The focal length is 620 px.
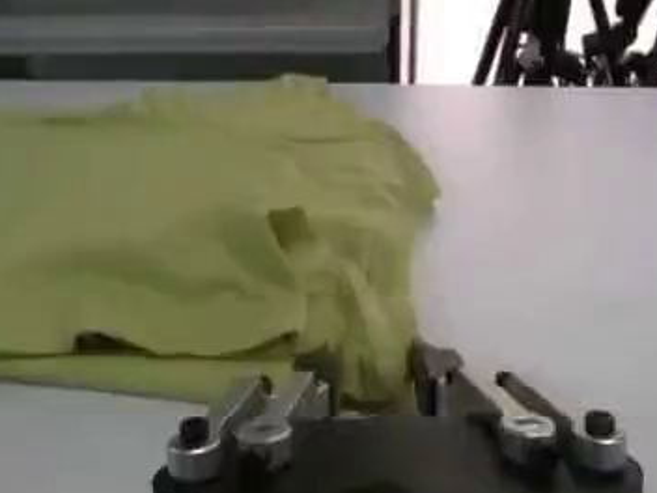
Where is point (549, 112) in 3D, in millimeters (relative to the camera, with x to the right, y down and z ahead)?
(166, -100, 454)

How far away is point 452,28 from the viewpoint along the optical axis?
1.335 metres

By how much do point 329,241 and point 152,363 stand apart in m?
0.109

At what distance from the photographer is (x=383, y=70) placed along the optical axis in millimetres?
1314

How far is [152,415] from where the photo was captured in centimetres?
22.0

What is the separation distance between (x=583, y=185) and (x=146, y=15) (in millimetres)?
996

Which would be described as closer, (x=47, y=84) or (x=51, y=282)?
(x=51, y=282)

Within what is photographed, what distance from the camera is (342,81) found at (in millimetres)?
1367

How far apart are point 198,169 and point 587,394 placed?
0.270 meters

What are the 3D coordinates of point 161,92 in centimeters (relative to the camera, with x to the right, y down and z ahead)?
(-14.1, -13.0, 52.9)

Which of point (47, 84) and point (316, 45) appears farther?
point (316, 45)

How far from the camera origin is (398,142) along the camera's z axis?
16.01 inches

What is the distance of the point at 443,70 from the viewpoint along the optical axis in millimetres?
1403

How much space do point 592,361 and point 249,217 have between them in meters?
0.155

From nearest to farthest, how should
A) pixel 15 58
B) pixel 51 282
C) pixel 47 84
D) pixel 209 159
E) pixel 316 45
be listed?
1. pixel 51 282
2. pixel 209 159
3. pixel 47 84
4. pixel 316 45
5. pixel 15 58

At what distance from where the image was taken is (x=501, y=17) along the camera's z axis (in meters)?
1.170

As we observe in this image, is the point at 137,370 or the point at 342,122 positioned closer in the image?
the point at 137,370

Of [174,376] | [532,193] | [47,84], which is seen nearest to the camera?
[174,376]

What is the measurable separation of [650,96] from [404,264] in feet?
1.042

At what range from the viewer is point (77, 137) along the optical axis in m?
0.455

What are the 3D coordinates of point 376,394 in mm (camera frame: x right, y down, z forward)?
(17, 51, 215)

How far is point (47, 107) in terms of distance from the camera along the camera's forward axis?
20.29 inches

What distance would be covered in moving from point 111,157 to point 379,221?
8.00 inches
